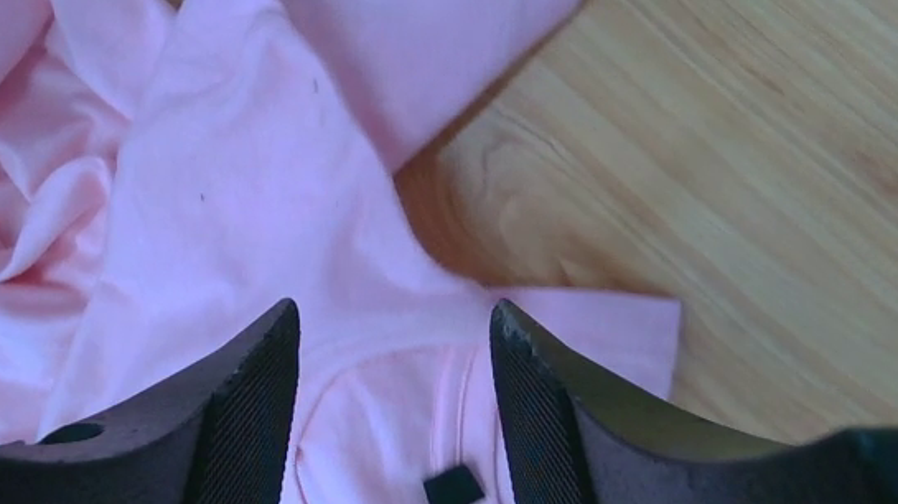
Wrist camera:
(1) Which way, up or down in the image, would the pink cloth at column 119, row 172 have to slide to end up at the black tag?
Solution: down
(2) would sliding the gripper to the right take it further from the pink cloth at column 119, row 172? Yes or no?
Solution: yes
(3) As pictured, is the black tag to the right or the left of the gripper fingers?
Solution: right
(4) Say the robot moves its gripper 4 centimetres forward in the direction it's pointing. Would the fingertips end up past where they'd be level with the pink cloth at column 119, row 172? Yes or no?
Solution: no
